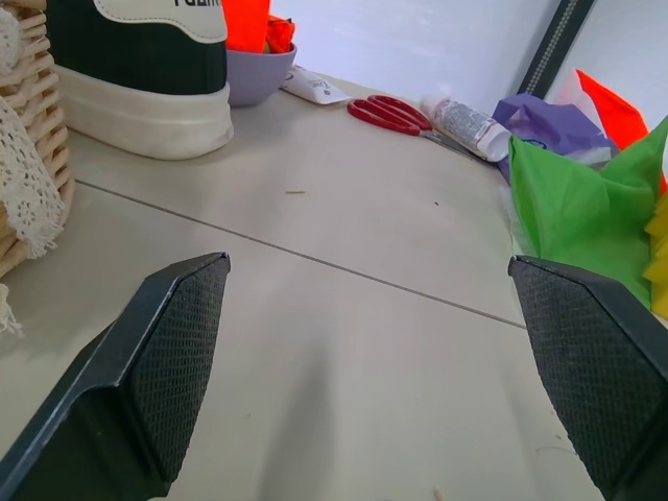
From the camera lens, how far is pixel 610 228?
0.295 meters

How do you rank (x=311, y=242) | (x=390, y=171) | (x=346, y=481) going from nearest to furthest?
(x=346, y=481), (x=311, y=242), (x=390, y=171)

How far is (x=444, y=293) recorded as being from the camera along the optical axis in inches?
9.00

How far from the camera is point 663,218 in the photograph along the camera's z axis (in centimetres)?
28.6

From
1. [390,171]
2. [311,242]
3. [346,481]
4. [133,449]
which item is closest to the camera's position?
[133,449]

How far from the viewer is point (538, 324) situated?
0.089m

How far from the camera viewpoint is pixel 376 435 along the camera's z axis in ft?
0.485

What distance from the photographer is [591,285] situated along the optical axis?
0.073 m

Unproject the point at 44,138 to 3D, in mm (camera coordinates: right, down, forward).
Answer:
(-124, -48, 178)

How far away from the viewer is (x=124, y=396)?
0.056m

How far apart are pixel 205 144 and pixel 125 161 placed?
0.177 feet

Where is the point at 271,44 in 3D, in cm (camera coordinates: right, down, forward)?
(-5.6, -20.4, 40.7)

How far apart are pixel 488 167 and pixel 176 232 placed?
33.5cm

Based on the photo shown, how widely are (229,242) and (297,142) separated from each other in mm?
169

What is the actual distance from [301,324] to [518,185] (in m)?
0.203

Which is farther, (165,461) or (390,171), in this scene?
(390,171)

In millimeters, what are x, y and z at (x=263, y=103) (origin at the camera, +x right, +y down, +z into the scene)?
(-67, -151, 426)

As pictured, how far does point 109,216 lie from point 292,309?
4.39 inches

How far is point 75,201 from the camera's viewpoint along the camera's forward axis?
0.218m

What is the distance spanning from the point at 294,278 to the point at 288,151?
160mm

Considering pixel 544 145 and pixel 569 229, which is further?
pixel 544 145

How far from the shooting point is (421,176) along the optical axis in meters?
0.371

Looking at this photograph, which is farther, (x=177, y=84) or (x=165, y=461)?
(x=177, y=84)
